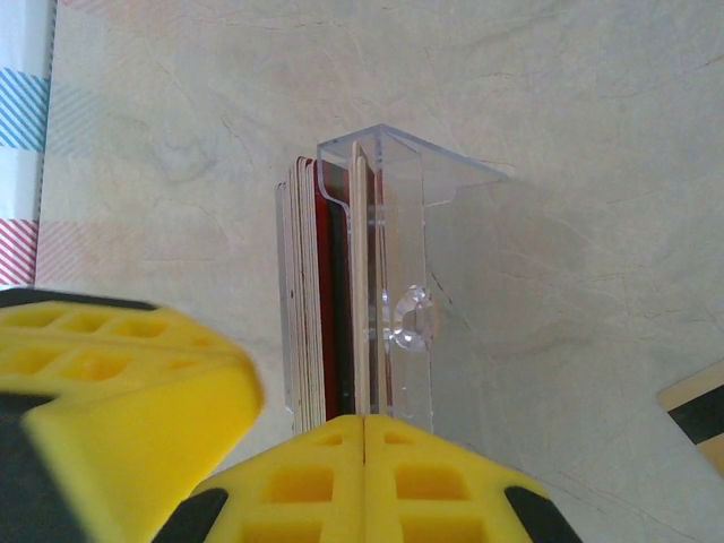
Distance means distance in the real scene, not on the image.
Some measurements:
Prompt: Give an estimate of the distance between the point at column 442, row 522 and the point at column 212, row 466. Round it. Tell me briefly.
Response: That's roughly 5 cm.

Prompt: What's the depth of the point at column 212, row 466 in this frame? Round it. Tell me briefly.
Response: Roughly 9 cm.

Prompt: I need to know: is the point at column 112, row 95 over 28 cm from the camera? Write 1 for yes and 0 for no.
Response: 1

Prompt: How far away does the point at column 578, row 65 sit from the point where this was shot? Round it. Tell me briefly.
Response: 17 cm from the camera.

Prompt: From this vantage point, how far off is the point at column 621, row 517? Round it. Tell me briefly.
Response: Maybe 17 cm.

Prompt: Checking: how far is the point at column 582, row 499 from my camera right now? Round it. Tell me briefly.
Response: Approximately 18 cm.

